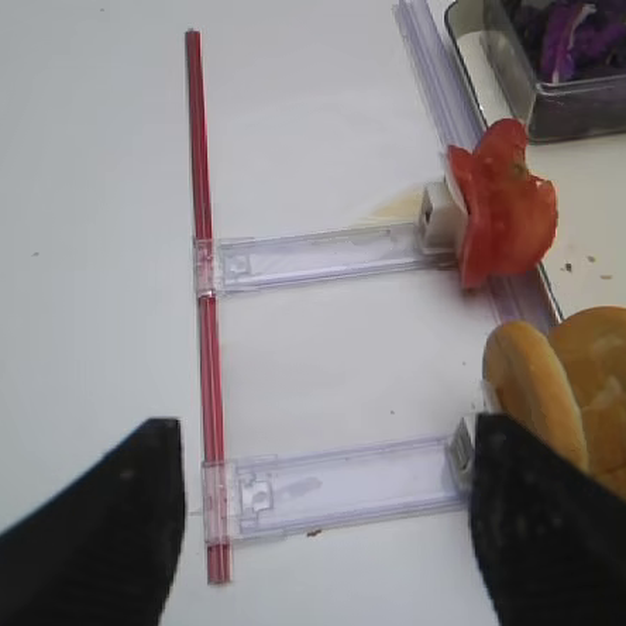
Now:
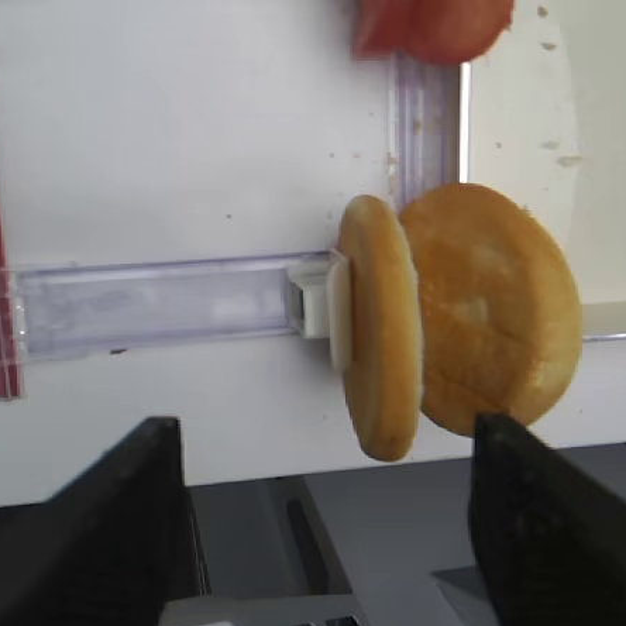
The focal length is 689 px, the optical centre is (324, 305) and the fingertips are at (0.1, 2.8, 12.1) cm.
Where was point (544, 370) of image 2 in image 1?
out of view
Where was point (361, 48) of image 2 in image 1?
[466, 271]
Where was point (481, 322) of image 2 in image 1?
[617, 394]
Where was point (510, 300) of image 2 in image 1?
out of view
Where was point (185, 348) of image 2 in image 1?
[369, 525]
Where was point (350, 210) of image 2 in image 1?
[490, 338]
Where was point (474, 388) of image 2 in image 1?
out of view
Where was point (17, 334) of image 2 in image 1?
[231, 516]
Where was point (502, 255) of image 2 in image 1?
[612, 334]
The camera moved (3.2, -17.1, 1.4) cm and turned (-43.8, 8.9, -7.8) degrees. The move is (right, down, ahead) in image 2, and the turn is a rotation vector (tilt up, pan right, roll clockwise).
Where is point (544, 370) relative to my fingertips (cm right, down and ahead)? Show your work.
Match in image 1: out of view, so can't triangulate
Estimated depth: about 22.0 cm
Right of the camera = (x - centre x) * depth / focal length = (544 - 324) * 22.0 / 689 = 7.0 cm
Down from the camera = (y - centre y) * depth / focal length = (370 - 305) * 22.0 / 689 = 2.1 cm
Offset = (right, down, depth) - fingertips = (7.0, 2.1, 22.0) - (0.1, 2.8, 12.1) = (6.9, -0.7, 9.9) cm
Between the fingers? no
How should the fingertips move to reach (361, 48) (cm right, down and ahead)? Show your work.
Match in image 1: (466, 271)
Lens distortion: small
Corrected for the turn = (466, 271) rotated by (43.8, -8.9, 7.8) degrees = (440, -386)
Parallax in y = -386 - 48 = -434 px
Pixels from centre = -386 - 305 = -691 px
Depth = (focal length * move down - pixels from centre * move ahead) / parallax = (689 * (-17.1) - (-691) * 1.4) / (-434) = (-11781.9 - (-967.4)) / (-434) = -10814.5 / (-434) = 24.9 cm
Right of the camera = (x - centre x) * depth / focal length = (361 - 324) * 24.9 / 689 = 1.3 cm
Down from the camera = (y - centre y) * depth / focal length = (48 - 305) * 24.9 / 689 = -9.3 cm
Offset = (right, down, depth) - fingertips = (1.3, -9.3, 24.9) - (0.1, 2.8, 12.1) = (1.2, -12.1, 12.8) cm
Between the fingers? no
